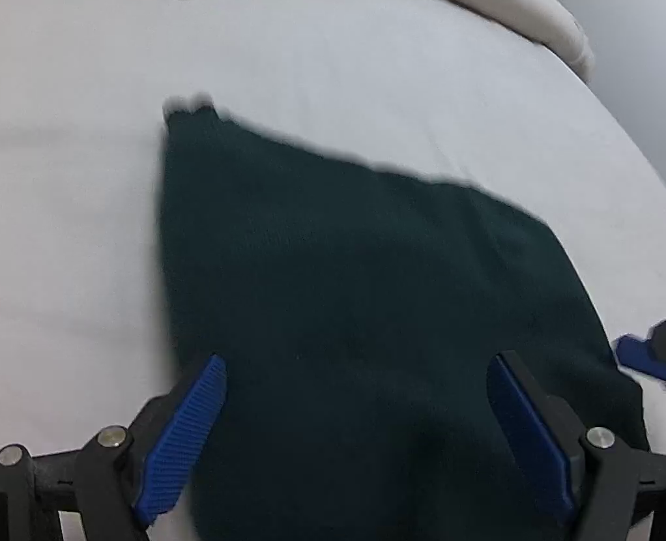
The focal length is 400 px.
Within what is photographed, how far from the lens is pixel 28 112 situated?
0.650ft

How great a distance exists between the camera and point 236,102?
10.63 inches

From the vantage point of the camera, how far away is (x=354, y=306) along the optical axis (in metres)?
0.16

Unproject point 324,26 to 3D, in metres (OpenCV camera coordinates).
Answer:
(-0.013, -0.277, 0.394)

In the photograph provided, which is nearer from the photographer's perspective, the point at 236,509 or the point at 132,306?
the point at 236,509

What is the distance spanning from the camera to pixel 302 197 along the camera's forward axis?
0.19 meters

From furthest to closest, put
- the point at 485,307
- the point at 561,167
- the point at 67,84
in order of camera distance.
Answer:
the point at 561,167, the point at 67,84, the point at 485,307

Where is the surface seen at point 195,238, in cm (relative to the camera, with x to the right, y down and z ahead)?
(-6.1, -1.3, 16.8)

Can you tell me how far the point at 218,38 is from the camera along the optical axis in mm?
311

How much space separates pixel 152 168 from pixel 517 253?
224 mm

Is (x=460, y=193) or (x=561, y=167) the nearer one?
(x=460, y=193)

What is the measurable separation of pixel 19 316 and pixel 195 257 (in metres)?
0.09

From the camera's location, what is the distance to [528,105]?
1.553 ft

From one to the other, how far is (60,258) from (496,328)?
221 mm

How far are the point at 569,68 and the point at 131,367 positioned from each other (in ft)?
3.22

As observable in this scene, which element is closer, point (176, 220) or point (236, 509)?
point (236, 509)

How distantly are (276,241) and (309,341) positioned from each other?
1.82 inches

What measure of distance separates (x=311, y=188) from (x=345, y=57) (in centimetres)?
24.2

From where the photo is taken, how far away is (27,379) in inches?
5.12

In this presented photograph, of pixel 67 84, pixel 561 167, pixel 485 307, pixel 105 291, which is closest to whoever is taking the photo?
pixel 105 291

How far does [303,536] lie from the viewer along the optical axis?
0.395 feet

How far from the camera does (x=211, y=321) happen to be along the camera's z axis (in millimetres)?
151

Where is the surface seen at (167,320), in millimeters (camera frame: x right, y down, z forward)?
(-76, 24, 171)
